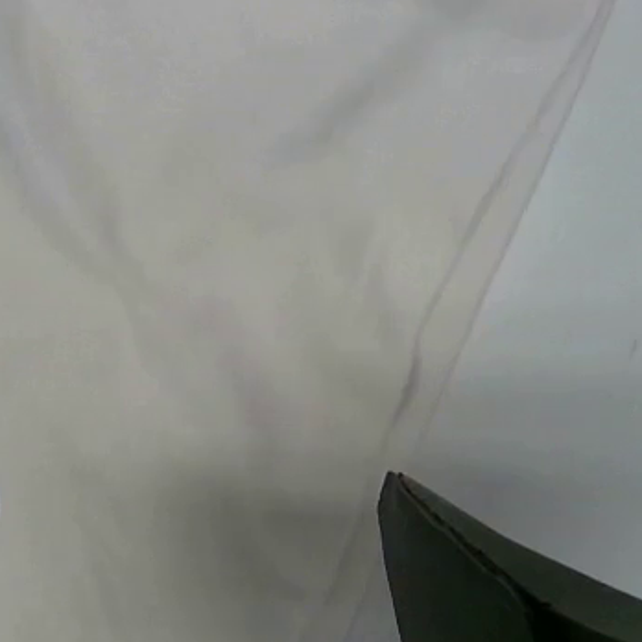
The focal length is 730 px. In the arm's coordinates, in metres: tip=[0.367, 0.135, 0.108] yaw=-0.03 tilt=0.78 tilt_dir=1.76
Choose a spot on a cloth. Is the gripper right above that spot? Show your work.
Cloth: pixel (128, 237)
Going straight down, the gripper lands at: (256, 423)
Error right in the picture ≈ -0.043 m
Error up in the picture ≈ 0.061 m
Picture right, in the arm's axes = (cos(yaw), sin(yaw)) = (cos(-0.03), sin(-0.03)) = (1.000, -0.030)
Picture up, in the arm's axes = (-sin(yaw), cos(yaw)) = (0.030, 1.000)
Move = error right × picture right + error up × picture up = -0.043 × (1.000, -0.030) + 0.061 × (0.030, 1.000) = (-0.041, 0.062) m
Goal = tip + move = (0.367, 0.135) + (-0.041, 0.062) = (0.326, 0.197) m
Distance to move = √((-0.041)² + 0.062²) = 0.074 m
Lined up (within 0.02 m)? 0.074 ≥ 0.02, so no
